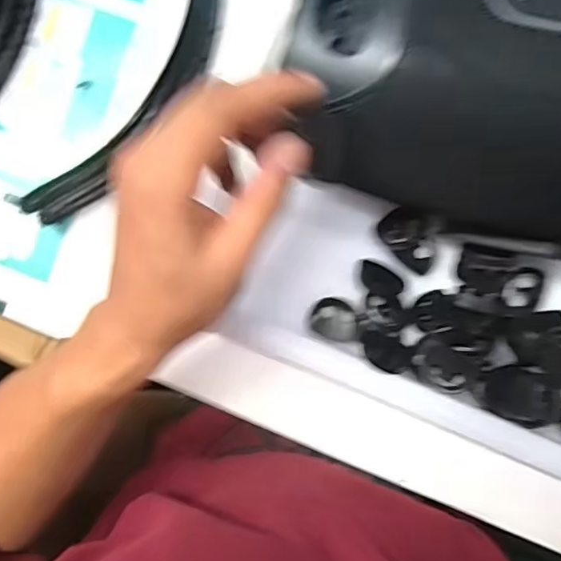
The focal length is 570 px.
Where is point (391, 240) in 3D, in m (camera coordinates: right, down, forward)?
(0.075, -0.024, 0.389)

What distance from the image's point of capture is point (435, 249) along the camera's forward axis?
38.8 cm

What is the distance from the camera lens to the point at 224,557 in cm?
26.9

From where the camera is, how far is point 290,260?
0.398m

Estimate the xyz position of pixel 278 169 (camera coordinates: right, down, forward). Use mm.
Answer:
(-1, -48, 268)

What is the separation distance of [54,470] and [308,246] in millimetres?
218

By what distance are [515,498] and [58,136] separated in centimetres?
44.0

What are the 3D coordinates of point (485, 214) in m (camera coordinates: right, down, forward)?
(0.128, -0.038, 0.365)

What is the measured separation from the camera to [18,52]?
440 millimetres

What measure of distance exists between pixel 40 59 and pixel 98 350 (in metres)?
0.267

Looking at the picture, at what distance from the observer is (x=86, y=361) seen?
0.293 metres

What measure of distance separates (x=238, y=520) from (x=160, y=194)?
0.185m

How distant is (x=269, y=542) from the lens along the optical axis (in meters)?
0.291

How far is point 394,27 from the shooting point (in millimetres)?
278

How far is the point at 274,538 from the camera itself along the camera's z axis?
0.297 metres

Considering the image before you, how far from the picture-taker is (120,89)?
43.9 cm

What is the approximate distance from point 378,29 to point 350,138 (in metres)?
0.095
